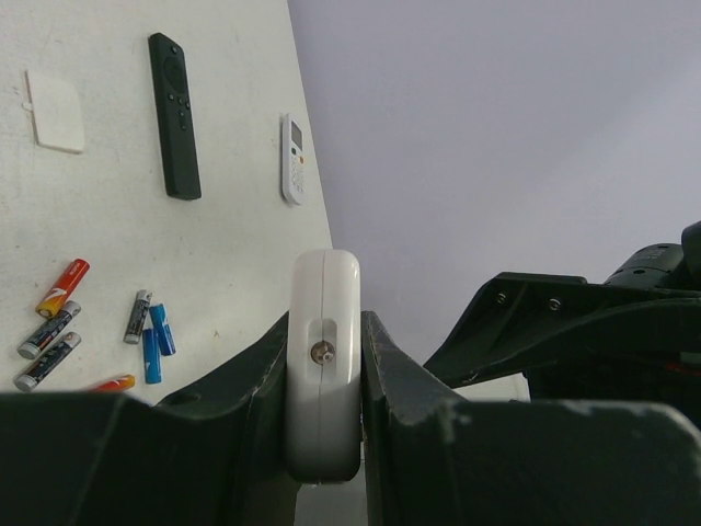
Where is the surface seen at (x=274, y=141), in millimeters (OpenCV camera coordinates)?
(-108, -183, 626)

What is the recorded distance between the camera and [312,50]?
78.1 centimetres

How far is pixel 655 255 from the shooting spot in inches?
10.18

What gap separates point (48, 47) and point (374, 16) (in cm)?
59.6

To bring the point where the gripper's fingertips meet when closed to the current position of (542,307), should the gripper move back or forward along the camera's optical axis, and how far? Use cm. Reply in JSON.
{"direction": "forward", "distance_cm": 6.8}

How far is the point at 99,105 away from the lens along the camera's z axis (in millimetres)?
325

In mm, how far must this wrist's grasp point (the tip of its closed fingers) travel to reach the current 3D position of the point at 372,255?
679

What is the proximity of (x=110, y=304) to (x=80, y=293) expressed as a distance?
0.025 m

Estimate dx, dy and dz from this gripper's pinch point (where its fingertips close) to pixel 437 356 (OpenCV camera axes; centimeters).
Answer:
(5.0, 2.7, 6.6)

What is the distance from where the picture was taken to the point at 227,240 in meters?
0.472

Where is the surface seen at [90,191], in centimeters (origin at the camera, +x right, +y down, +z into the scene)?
(-18.6, -5.5, 30.7)

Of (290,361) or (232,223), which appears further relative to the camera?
(232,223)

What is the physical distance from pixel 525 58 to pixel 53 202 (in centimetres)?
71.7

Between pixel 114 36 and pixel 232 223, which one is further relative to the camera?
pixel 232 223

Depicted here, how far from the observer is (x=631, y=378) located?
0.197 m

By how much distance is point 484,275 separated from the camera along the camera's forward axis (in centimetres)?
78.5

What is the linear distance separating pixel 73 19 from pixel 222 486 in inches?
14.86

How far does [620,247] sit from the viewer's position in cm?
72.9

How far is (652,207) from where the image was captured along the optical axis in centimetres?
70.7

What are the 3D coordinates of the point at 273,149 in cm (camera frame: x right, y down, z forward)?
(-10.8, -17.0, 61.8)

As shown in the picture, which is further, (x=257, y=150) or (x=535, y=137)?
(x=535, y=137)

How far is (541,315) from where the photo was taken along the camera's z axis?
8.50 inches

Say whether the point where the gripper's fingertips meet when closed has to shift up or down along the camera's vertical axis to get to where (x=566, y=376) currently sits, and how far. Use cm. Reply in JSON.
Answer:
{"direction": "down", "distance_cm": 3.8}

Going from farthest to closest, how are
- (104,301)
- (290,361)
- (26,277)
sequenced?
(104,301) → (26,277) → (290,361)

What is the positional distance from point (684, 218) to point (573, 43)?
339 mm

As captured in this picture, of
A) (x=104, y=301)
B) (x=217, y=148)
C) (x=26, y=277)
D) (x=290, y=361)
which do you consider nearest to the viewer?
(x=290, y=361)
